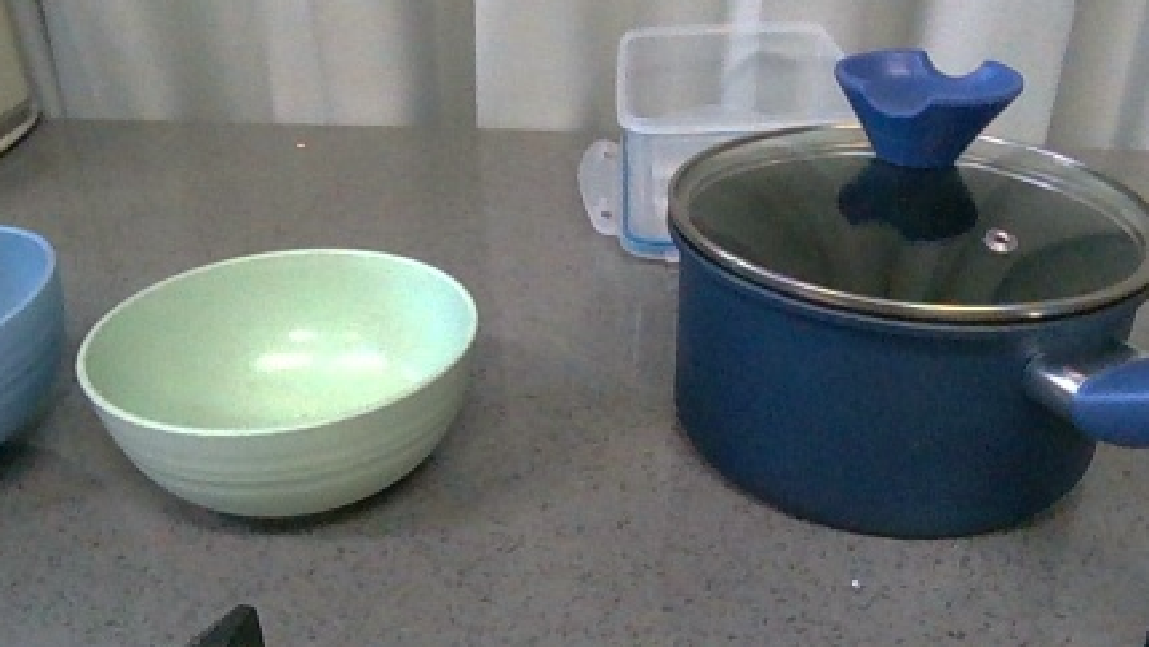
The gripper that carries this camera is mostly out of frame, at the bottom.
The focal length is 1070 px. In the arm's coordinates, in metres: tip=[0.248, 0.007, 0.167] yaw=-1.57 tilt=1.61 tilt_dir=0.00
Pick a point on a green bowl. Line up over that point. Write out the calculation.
Green bowl: at (281, 383)
Going straight down, the gripper lands: below the image
Gap right in the image ≈ -0.135 m
Gap up in the image ≈ 0.294 m
Image right, in the arm's axes = (cos(yaw), sin(yaw)) = (cos(-1.57), sin(-1.57)) = (0.001, -1.000)
Image up, in the arm's axes = (-sin(yaw), cos(yaw)) = (1.000, 0.001)
Move = gap right × image right + gap up × image up = -0.135 × (0.001, -1.000) + 0.294 × (1.000, 0.001) = (0.294, 0.135) m
Goal = tip + move = (0.248, 0.007) + (0.294, 0.135) = (0.542, 0.142) m
Distance to move = √(0.294² + 0.135²) = 0.324 m
Already lined up (within 0.02 m)? 0.324 ≥ 0.02, so no
